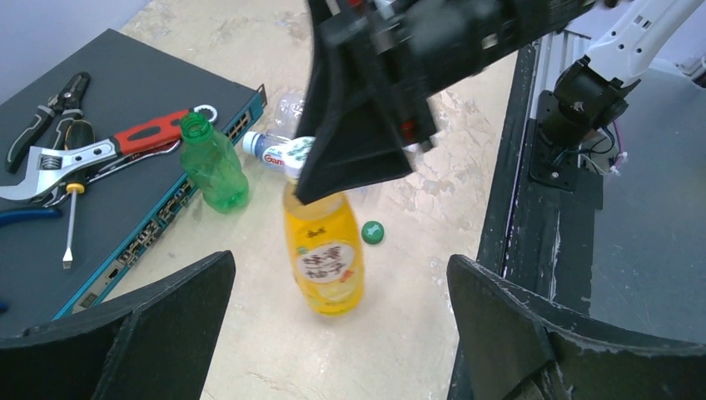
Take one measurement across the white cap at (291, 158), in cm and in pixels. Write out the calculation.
True size ≈ 2.8 cm
Opposite edges: (286, 174), (301, 136)
Size in the image = sqrt((301 - 286)^2 + (174 - 136)^2) = 41 px
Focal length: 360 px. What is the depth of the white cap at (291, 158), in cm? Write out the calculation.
Distance from the camera = focal length * true size / size in the image = 360 * 2.8 / 41 = 24.6 cm
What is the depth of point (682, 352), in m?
0.044
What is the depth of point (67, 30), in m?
0.559
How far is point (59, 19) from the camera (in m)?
0.545
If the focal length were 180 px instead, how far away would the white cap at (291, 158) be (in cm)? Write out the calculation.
Distance from the camera = focal length * true size / size in the image = 180 * 2.8 / 41 = 12.3 cm
